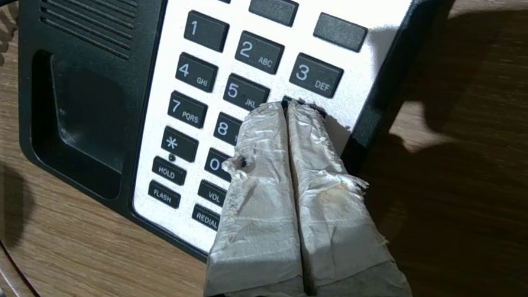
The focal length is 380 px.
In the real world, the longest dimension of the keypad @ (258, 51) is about 0.015m.
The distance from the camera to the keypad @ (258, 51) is 0.126m.
